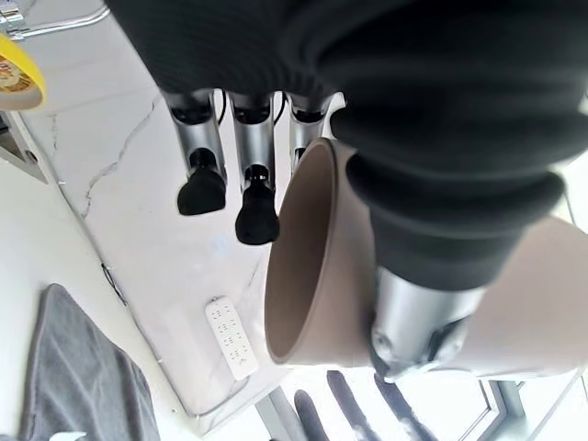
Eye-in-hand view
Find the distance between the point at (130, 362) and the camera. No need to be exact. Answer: 45 cm.
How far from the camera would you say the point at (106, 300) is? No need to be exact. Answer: The point at (106, 300) sits about 53 cm away.
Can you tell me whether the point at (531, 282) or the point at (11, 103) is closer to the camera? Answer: The closer one is the point at (531, 282).
